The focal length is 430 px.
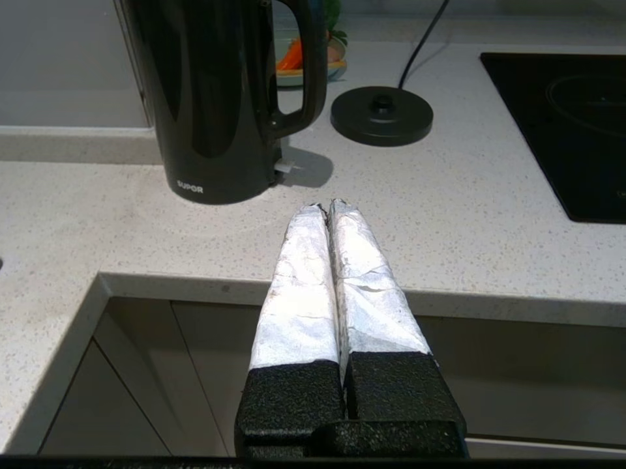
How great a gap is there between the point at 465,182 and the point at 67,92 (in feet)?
1.571

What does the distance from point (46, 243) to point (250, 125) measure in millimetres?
248

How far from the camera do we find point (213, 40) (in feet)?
1.168

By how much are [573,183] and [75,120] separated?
1.963ft

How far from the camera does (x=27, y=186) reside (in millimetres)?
490

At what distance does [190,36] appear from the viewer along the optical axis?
1.148 feet

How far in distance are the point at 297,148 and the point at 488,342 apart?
1.068 ft

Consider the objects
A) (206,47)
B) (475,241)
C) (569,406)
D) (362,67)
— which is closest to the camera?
(206,47)

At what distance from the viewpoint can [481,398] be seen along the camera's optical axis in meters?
0.567

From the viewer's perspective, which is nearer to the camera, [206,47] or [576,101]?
[206,47]

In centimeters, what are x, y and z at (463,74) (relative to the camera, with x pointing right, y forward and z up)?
(24.7, 70.9, 26.4)

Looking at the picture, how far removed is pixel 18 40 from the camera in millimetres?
432

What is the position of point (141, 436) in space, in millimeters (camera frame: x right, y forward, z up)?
(-237, 563, -278)

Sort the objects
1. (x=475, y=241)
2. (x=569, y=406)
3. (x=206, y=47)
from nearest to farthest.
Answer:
(x=206, y=47)
(x=475, y=241)
(x=569, y=406)

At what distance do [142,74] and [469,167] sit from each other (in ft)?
1.277

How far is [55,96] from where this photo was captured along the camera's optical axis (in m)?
0.477

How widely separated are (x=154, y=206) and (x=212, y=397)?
322 millimetres

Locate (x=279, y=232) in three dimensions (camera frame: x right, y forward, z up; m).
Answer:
(-0.036, 0.447, 0.003)

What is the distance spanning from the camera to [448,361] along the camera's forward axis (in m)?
0.498

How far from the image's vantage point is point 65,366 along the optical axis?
35.5 centimetres

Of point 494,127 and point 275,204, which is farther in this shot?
point 494,127

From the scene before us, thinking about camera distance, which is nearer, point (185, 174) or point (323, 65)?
point (323, 65)

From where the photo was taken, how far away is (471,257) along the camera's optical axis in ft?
1.407
